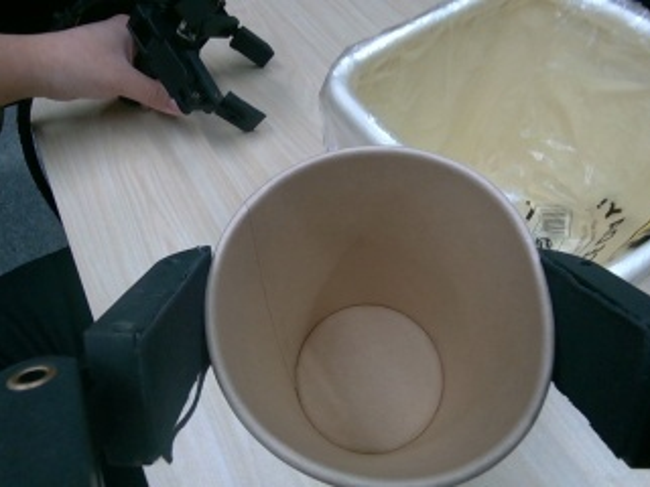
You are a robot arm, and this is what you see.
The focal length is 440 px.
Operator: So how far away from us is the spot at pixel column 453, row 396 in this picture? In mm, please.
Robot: 124
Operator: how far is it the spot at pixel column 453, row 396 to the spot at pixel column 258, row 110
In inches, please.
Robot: 12.6
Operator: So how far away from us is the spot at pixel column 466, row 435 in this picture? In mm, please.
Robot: 89
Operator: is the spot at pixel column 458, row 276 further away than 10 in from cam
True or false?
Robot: false
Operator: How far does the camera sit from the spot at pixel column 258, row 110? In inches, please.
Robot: 15.2
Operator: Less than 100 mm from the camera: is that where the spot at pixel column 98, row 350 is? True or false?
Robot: true
